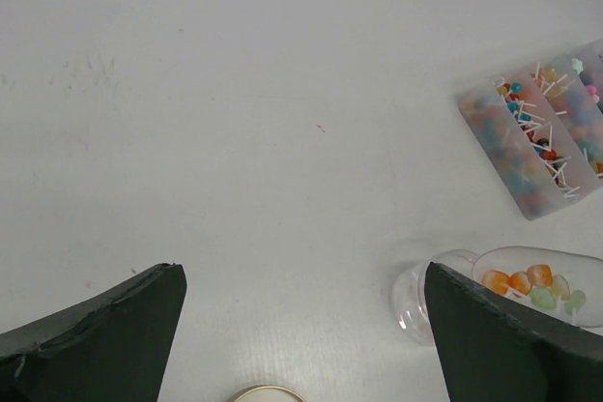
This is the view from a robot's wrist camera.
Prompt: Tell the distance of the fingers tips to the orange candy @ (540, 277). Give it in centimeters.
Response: 27.3 cm

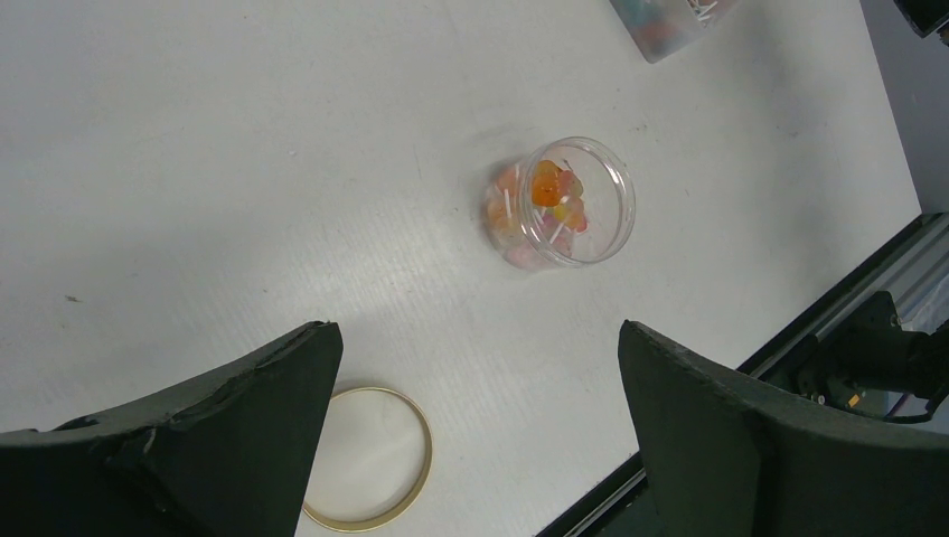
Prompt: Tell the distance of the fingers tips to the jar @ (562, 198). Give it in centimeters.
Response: 19.1 cm

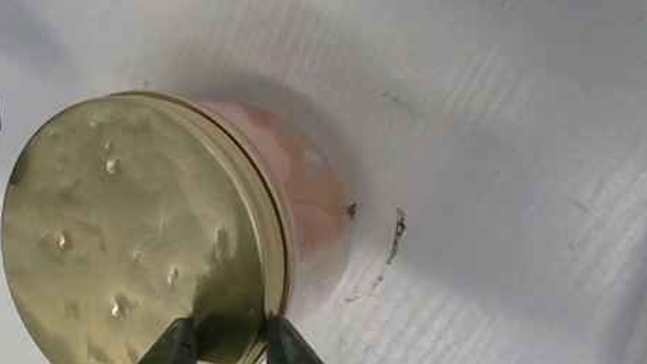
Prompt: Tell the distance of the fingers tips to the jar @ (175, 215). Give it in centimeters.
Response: 3.1 cm

